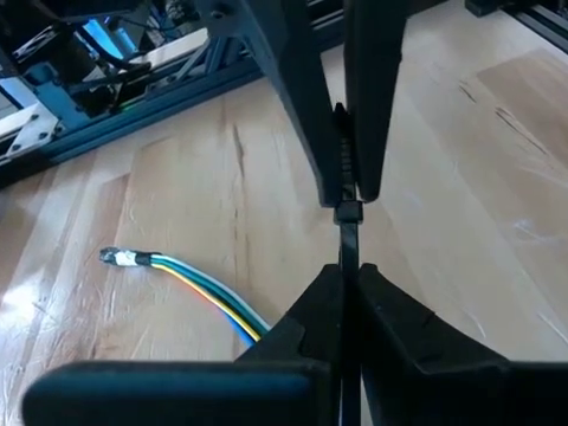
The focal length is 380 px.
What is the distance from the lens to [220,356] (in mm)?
188

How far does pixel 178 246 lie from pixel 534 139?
0.220 meters

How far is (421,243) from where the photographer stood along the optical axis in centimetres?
18.7

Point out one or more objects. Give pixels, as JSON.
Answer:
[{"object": "thin black zip tie", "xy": [346, 231]}]

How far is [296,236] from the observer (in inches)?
8.66

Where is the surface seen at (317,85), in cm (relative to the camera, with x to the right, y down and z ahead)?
(0.8, -3.1, 9.3)

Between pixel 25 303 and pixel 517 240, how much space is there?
304mm

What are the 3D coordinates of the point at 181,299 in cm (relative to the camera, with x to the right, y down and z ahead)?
(-5.8, 4.9, 22.1)

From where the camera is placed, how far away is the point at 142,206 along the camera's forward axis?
295 millimetres

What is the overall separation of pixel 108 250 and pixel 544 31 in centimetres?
33.3

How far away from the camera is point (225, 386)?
0.116 feet

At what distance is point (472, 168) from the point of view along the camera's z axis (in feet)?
0.669

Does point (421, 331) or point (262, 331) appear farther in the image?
point (262, 331)

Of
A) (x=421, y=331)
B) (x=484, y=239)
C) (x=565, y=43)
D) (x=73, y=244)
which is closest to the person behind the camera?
(x=421, y=331)

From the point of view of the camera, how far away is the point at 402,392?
61 mm

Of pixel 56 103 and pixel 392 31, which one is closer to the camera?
pixel 392 31

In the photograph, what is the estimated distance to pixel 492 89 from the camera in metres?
0.236

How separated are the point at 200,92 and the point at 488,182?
26.1 cm
